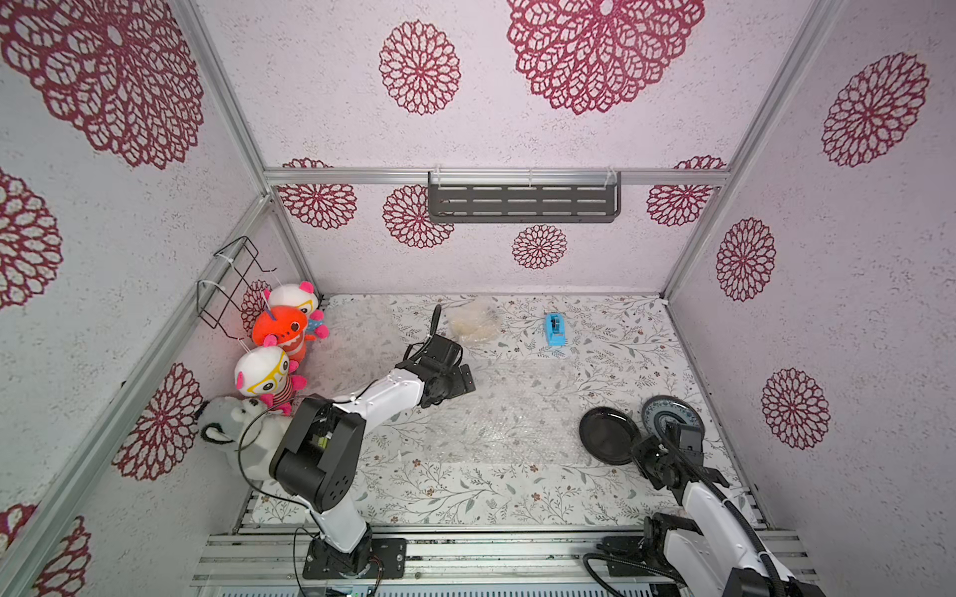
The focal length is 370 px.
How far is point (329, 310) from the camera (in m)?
1.213
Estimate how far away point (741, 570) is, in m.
0.431
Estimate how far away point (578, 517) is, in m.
0.812
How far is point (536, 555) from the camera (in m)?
0.773
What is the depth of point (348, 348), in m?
1.102
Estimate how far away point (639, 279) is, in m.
1.250
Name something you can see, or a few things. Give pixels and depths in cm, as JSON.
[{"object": "cream plate with black flowers", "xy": [473, 320], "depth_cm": 111.7}, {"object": "red monster plush toy", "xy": [293, 339], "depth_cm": 92.9}, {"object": "blue tape dispenser", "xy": [555, 322], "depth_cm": 110.9}, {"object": "white plush with blue dots", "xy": [302, 294], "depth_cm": 95.8}]
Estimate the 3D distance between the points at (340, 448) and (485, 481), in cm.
47.8
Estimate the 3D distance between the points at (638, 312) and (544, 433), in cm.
54.7
